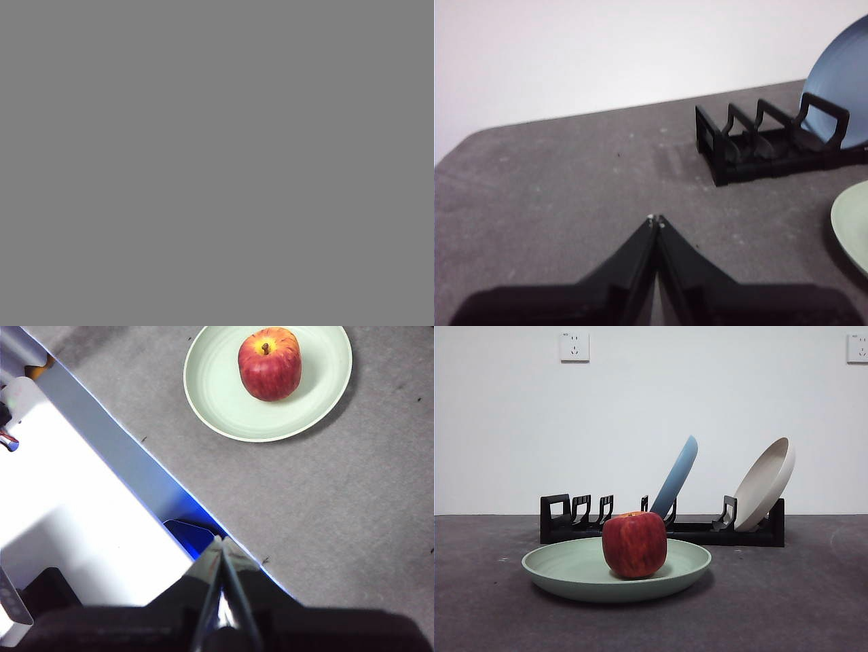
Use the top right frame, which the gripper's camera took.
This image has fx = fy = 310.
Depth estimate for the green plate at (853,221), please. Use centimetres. about 30.8 cm
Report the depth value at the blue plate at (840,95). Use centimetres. about 46.5 cm
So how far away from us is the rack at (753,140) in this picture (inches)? about 17.2 in
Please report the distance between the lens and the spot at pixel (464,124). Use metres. about 0.726 m
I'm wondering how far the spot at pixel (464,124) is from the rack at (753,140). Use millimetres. about 656 mm
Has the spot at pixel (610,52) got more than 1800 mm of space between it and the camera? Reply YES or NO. NO
